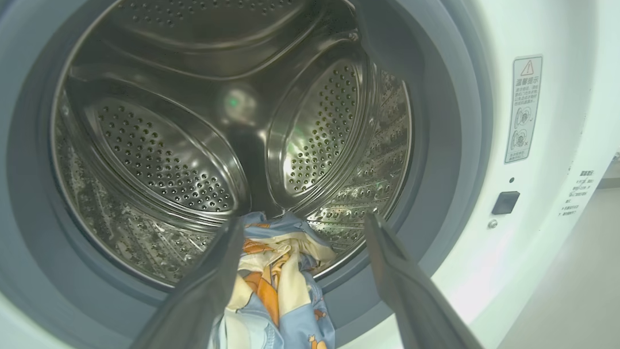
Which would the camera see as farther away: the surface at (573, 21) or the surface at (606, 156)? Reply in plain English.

The surface at (606, 156) is further.

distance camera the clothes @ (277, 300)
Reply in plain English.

The depth is 241 millimetres.

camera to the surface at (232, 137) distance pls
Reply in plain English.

Roughly 455 millimetres from the viewpoint.

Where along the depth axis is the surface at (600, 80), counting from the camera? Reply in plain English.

It's about 173 millimetres away.

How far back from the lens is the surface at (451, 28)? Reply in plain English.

Its depth is about 142 millimetres.

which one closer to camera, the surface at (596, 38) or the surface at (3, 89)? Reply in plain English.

The nearer one is the surface at (3, 89).

